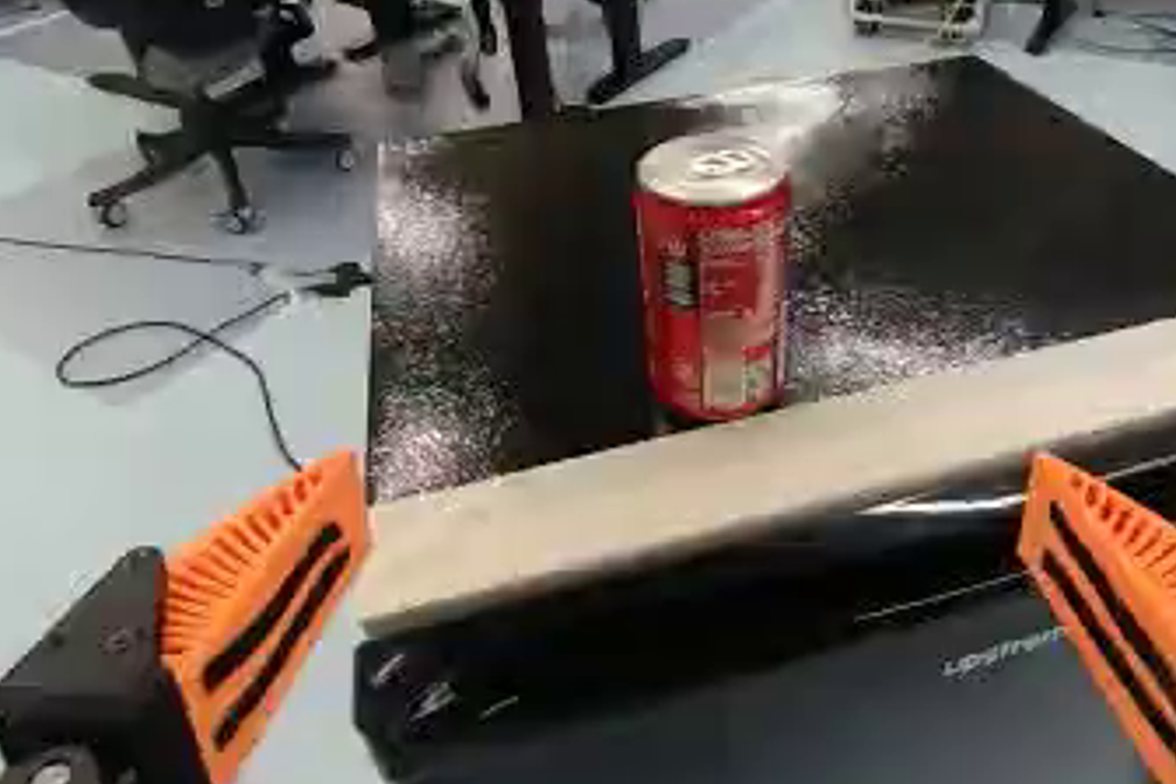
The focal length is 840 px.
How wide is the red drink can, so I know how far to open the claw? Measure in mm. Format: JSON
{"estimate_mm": 53}

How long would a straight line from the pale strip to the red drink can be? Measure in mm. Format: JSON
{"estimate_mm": 99}

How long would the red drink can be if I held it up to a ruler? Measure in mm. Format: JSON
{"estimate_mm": 115}

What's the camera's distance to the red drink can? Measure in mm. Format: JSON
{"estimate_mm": 300}

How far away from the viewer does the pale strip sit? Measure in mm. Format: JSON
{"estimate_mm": 322}

